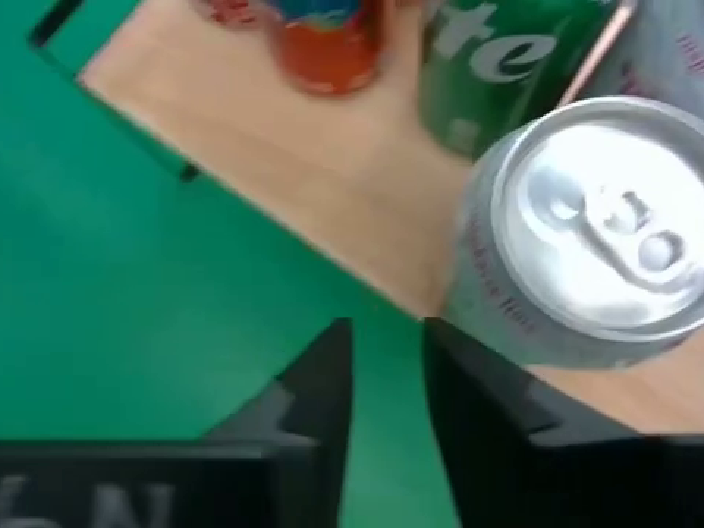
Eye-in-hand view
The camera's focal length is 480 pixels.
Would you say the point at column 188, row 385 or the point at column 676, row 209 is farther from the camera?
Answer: The point at column 188, row 385
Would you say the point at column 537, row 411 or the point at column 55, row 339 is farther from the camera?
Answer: The point at column 55, row 339
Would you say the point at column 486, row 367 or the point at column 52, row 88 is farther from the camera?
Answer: The point at column 52, row 88
